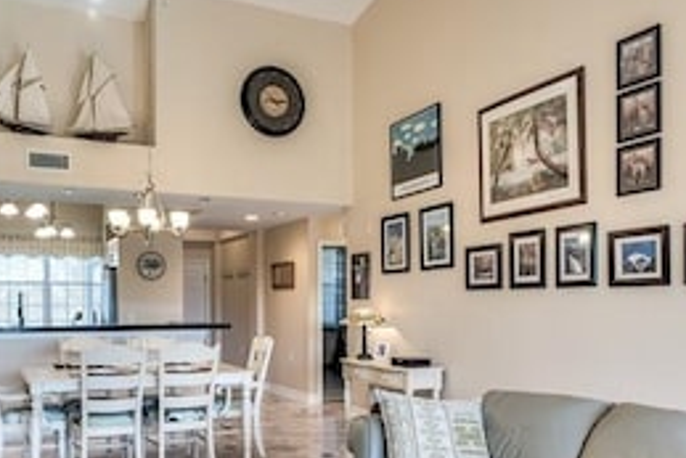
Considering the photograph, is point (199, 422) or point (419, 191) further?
point (419, 191)

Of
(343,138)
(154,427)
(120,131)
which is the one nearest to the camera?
(154,427)

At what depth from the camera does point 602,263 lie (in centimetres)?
469

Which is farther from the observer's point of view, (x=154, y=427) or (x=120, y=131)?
(x=120, y=131)

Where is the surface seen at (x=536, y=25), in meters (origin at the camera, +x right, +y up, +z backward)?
(1.36, 1.42, -5.34)

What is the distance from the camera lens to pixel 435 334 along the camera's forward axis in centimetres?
617

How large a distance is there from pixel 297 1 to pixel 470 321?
3.60m

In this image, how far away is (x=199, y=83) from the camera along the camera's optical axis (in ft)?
22.1

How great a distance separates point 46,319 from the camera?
30.9ft

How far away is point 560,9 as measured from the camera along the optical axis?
5152mm

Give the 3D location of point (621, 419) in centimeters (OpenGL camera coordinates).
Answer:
(102, -72, -262)

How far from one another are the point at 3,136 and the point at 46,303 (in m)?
4.17

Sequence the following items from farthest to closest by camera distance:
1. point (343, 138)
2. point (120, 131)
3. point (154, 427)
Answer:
point (343, 138) > point (120, 131) > point (154, 427)

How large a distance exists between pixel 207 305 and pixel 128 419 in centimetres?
654

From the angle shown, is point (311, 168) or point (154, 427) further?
point (311, 168)

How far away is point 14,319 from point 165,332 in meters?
4.03

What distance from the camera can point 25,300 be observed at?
9308 mm

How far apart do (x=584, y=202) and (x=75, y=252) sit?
7.13 meters

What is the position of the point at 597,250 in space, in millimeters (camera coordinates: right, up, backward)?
(1645, -167, -4740)

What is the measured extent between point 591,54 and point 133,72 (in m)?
4.15

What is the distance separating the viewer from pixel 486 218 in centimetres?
571

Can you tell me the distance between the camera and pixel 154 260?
963cm

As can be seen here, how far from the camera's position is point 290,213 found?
8.07m
